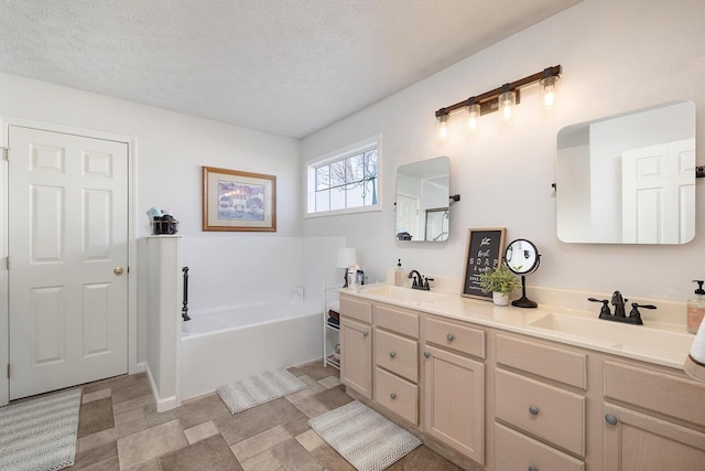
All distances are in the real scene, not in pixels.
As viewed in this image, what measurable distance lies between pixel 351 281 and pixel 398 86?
5.61ft

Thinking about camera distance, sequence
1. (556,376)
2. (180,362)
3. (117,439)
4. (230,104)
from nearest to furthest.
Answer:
(556,376), (117,439), (180,362), (230,104)

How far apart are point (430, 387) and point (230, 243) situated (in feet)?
8.53

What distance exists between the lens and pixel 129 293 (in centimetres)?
282

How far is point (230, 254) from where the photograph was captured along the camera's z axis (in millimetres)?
3418

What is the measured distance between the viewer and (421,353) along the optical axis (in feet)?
5.94

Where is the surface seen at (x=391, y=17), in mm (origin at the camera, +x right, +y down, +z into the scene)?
(228, -1272, 1762)

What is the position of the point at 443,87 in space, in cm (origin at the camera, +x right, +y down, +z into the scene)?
(70, -113, 231)

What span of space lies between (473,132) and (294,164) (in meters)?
2.42

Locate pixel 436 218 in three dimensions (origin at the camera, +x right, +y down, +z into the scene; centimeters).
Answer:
(65, -13, 233)

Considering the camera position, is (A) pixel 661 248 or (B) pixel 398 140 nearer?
(A) pixel 661 248

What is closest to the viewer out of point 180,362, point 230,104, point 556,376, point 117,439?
point 556,376

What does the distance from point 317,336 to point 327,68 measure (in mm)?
2452

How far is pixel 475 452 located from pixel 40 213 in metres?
3.52

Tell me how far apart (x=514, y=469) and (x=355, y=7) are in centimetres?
246

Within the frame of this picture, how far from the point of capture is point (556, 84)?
1.73 meters

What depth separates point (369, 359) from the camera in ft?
6.99

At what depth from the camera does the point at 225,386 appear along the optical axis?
2.51 m

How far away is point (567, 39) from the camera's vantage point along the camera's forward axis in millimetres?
1697

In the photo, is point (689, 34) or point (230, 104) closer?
point (689, 34)

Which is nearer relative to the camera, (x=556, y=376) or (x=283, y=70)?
(x=556, y=376)

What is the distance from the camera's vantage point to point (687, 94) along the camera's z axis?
136cm

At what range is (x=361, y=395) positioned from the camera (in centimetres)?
224
